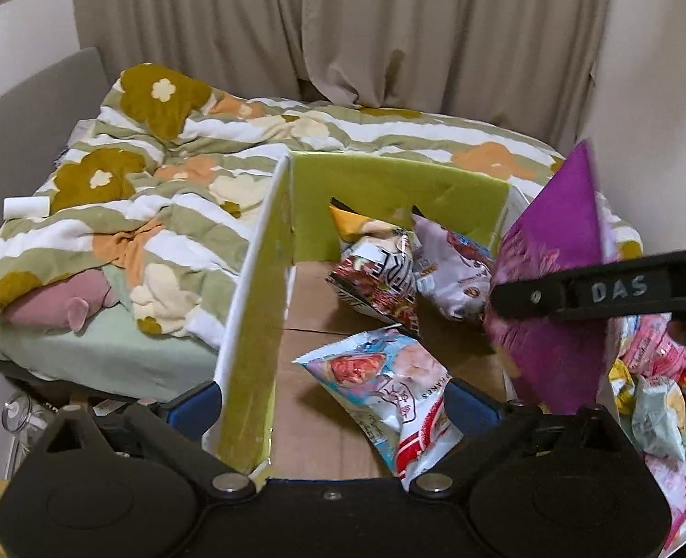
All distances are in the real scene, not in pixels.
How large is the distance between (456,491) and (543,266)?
0.141m

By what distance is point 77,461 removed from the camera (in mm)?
51

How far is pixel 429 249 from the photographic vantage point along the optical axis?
315mm

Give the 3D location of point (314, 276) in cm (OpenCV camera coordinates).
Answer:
(-3.0, -0.2, 36.9)

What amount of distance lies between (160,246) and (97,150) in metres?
0.505

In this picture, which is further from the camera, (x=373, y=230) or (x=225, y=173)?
(x=225, y=173)

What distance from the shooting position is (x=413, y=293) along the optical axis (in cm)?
30.8

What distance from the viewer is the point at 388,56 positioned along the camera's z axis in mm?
1066

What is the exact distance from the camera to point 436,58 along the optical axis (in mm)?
1112

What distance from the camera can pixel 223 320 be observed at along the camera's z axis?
53.9 centimetres

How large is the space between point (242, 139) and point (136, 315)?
60.6cm

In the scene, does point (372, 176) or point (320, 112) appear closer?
point (372, 176)

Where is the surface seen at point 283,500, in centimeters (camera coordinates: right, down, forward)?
(-1.1, 4.0, 5.3)

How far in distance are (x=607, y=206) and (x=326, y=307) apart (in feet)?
3.727

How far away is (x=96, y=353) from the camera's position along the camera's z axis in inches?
21.46

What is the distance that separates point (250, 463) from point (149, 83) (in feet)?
3.538

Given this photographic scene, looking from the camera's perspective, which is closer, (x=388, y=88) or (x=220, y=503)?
(x=220, y=503)

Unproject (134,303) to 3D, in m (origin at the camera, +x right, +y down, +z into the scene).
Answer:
(-0.390, 0.040, 0.560)

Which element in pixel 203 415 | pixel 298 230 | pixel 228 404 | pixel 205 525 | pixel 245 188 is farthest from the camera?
pixel 245 188

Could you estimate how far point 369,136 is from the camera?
1.029 metres

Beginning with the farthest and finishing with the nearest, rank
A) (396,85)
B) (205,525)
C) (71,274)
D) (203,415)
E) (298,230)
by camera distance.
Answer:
(396,85) > (71,274) > (298,230) > (203,415) > (205,525)

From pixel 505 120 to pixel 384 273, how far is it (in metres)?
1.386

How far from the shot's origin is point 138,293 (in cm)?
56.3
